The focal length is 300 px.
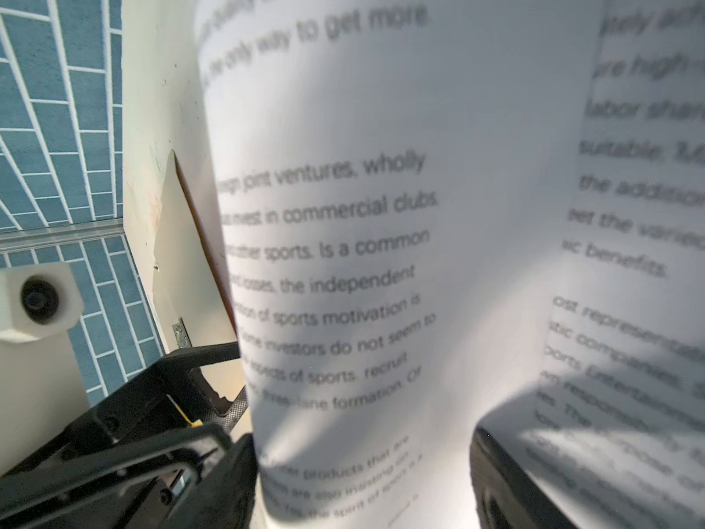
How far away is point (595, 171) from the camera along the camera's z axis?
0.199 ft

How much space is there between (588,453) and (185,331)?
0.452 meters

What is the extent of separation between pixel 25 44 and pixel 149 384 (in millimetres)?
401

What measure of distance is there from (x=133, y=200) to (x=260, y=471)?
0.598 m

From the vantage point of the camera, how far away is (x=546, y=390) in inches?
3.04

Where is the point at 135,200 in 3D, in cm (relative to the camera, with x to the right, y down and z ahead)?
(-36.2, -9.9, 50.6)

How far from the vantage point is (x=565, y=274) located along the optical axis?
0.228 feet

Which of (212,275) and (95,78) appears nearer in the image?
(212,275)

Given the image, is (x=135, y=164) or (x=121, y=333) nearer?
(x=135, y=164)

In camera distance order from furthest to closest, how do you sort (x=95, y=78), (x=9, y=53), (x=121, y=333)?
(x=121, y=333), (x=95, y=78), (x=9, y=53)

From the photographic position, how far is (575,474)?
2.95 inches

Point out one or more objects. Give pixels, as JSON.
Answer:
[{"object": "small metal clip", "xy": [179, 332]}]

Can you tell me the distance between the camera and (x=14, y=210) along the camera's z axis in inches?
23.21

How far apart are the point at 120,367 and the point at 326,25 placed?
36.14 inches

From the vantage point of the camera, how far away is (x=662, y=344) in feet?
0.192

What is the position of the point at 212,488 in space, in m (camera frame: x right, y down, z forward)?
(-0.033, 0.050, 0.069)

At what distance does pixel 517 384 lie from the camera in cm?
8.4

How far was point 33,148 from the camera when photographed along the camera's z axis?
0.463 meters
